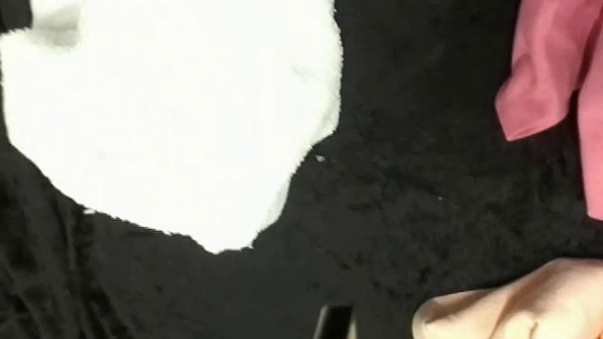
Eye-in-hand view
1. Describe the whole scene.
A fluffy white cloth lies on a dark, velvety black surface at the upper left. A smooth pink cloth is at the upper right and a shiny peach cloth is at the lower right, both partly out of view. A dark tip, probably part of the gripper, shows at the bottom edge.
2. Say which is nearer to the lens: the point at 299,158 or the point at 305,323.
The point at 299,158
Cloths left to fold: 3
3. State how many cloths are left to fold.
There are 3 cloths left to fold.
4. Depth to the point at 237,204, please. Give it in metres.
Roughly 0.359 meters
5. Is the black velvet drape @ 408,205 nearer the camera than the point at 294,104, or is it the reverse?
The point at 294,104
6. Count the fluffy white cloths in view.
There is one fluffy white cloth.
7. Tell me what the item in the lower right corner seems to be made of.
Smooth, satin-like fabric.
